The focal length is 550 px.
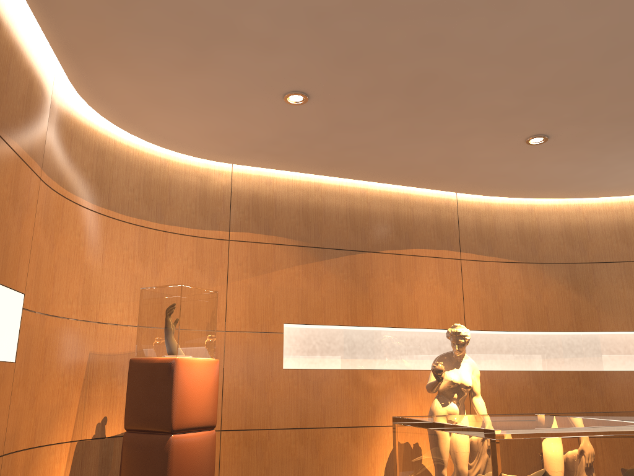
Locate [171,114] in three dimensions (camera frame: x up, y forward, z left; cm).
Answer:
(94, 419, 111)

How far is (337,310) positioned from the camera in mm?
5260

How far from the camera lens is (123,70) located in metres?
3.60

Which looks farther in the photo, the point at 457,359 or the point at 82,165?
the point at 457,359

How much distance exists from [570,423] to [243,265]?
3669mm

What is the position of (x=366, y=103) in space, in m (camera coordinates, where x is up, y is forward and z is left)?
(0.98, 4.03, -0.37)

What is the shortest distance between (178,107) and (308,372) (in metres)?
2.58

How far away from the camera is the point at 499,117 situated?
4.23m

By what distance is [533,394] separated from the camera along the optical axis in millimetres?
5670

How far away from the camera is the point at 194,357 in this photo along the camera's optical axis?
151 inches

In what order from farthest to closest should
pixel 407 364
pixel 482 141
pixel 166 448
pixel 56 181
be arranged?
pixel 407 364
pixel 482 141
pixel 56 181
pixel 166 448

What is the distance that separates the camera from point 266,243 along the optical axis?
5.19 metres

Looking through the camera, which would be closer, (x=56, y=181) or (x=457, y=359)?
(x=56, y=181)

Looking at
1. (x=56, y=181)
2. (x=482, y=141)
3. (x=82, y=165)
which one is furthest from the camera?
(x=482, y=141)

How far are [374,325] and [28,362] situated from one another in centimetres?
306

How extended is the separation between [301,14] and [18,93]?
1.67 m

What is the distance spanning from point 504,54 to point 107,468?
3.98 meters

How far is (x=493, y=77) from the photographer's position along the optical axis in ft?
12.1

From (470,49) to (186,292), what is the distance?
246 centimetres

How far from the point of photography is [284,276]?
5167 mm

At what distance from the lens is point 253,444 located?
4.71 meters

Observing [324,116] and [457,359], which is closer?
[324,116]

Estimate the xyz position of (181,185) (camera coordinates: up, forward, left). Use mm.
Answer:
(473, 4965, 1229)
